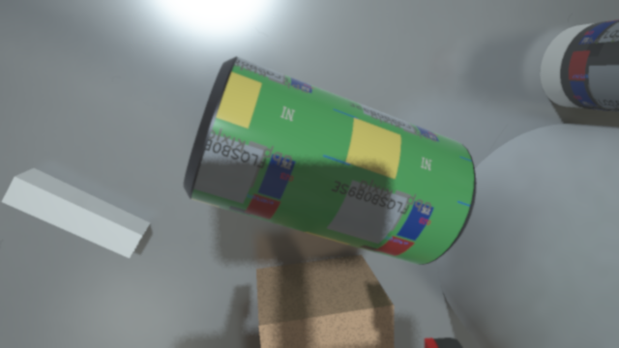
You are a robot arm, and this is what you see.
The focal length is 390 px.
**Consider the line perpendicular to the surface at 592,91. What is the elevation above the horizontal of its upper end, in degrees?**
around 0 deg

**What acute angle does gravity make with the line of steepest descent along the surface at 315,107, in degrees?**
around 41 deg

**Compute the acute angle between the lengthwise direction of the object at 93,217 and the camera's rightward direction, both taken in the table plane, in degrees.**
around 32 deg

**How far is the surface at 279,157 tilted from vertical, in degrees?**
around 86 deg

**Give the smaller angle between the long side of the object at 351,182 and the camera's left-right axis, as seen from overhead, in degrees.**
around 21 deg

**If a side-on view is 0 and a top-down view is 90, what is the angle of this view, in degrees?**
around 73 deg

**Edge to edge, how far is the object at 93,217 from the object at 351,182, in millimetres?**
around 39 mm

